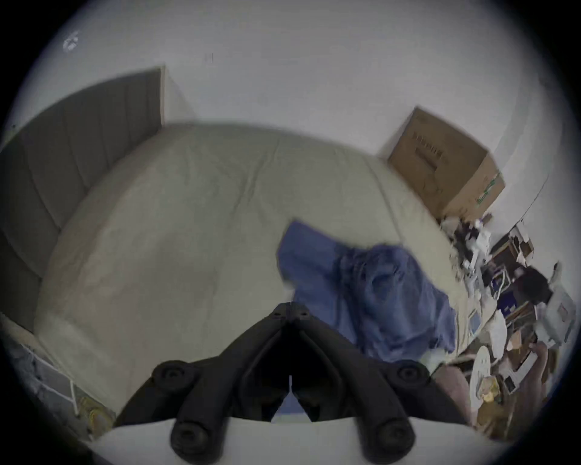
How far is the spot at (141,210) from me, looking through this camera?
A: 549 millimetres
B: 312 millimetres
B: 312 millimetres
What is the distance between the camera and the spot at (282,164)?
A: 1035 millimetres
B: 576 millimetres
B: 576 millimetres
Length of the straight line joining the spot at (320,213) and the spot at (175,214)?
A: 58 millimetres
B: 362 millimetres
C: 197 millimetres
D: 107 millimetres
B: 362 millimetres
